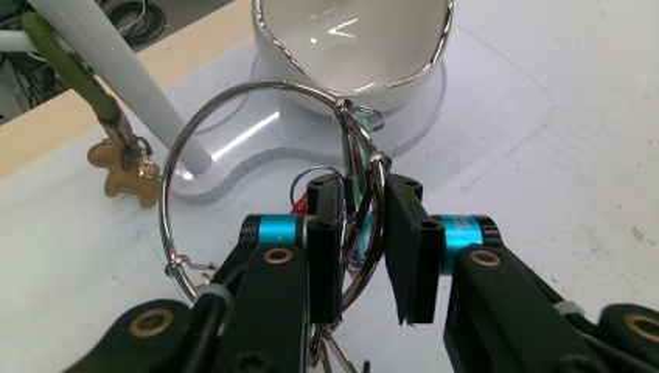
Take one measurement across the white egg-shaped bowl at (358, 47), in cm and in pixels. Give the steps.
True size: about 11.8 cm
Edges: (260, 55), (440, 55)
Apparent size = 440 - 260 = 180 px
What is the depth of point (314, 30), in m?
0.278
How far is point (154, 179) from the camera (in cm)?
26.0
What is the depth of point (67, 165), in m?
0.280
